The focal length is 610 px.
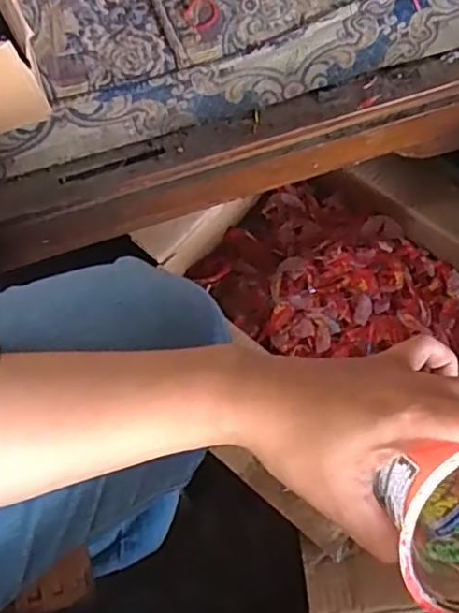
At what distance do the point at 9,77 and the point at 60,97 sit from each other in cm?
8.4

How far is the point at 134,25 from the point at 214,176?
154 millimetres

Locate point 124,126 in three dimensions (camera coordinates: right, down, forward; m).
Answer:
(-0.092, -0.163, 0.534)

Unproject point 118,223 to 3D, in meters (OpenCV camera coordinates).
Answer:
(-0.108, -0.085, 0.598)

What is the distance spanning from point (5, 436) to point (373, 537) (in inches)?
6.44

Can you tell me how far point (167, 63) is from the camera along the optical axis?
0.518m

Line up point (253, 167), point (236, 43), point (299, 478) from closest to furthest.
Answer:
point (299, 478) < point (236, 43) < point (253, 167)

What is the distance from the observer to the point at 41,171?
0.542 metres

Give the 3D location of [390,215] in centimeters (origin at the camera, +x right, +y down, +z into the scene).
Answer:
(20.3, -11.7, 74.2)

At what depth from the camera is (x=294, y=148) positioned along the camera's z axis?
0.577 metres

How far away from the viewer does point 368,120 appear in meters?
0.574

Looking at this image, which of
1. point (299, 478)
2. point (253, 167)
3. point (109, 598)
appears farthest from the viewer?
point (109, 598)

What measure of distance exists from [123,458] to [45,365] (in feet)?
0.187

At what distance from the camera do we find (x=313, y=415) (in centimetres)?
26.2

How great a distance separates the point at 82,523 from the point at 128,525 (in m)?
0.236

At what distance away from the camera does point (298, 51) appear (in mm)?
523

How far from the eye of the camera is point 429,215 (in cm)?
71.6

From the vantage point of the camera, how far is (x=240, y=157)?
562 millimetres

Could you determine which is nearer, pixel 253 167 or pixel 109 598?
pixel 253 167

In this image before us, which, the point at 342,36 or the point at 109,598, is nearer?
the point at 342,36

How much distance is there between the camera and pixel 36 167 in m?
0.539

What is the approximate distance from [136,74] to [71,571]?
387mm
